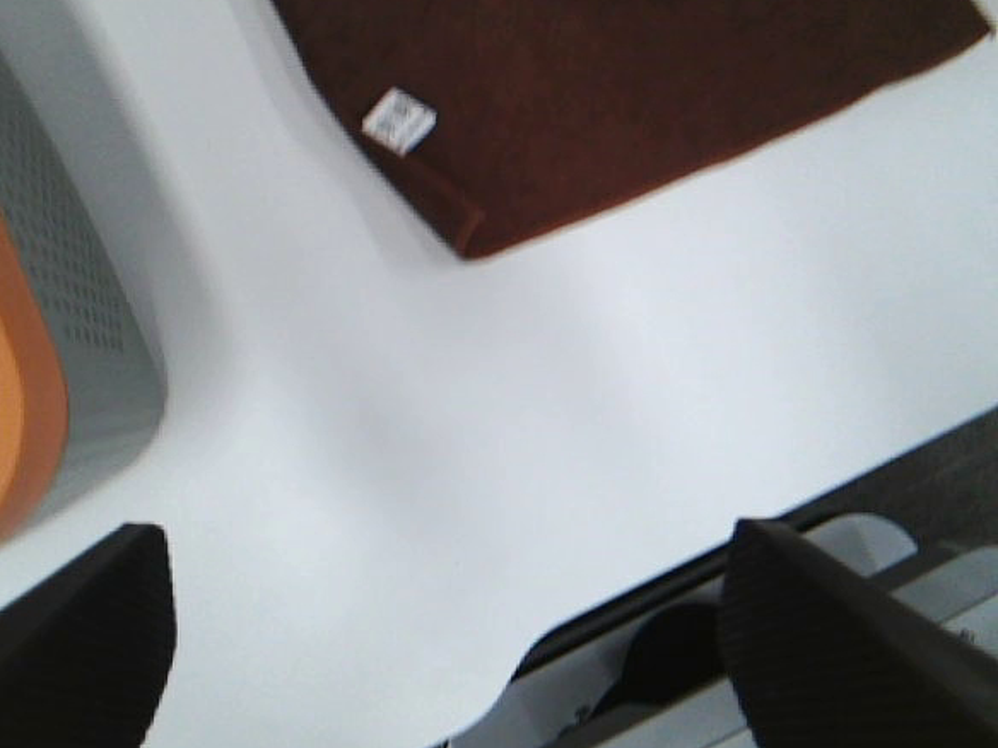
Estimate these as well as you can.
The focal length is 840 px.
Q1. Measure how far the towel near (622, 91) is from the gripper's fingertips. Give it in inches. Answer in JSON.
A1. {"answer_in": 14.3}

